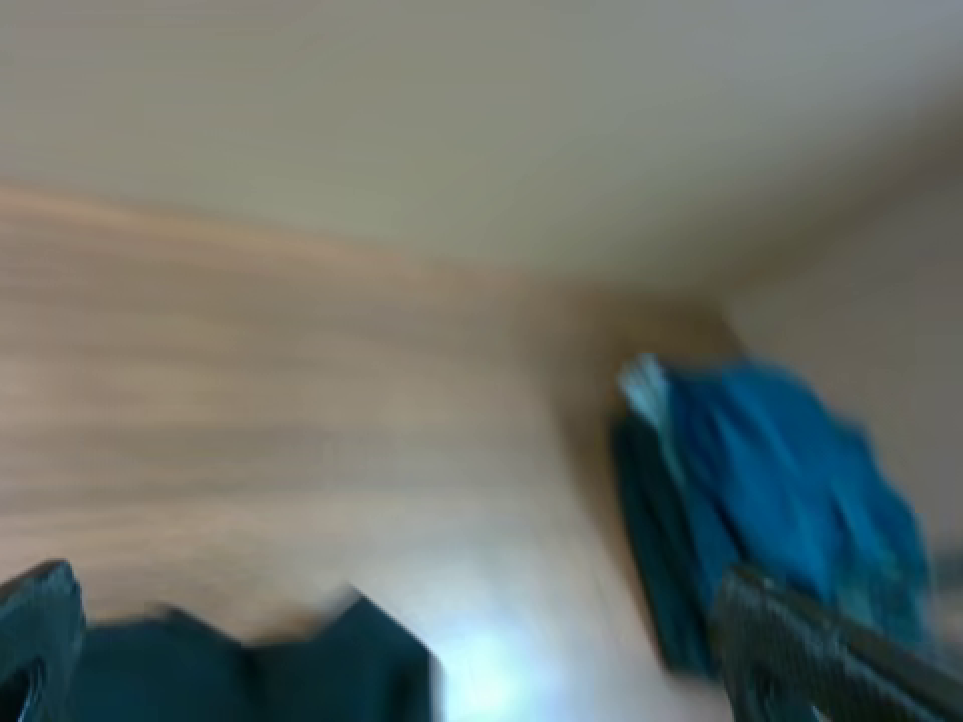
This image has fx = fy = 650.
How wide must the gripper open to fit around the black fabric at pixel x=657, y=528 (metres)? 0.048 m
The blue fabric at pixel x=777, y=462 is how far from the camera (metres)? 0.525 m
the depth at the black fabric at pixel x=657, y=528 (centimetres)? 56.5 cm
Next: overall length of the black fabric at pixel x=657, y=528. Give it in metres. 0.226 m
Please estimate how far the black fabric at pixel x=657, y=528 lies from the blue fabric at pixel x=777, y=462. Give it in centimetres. 11.2 cm
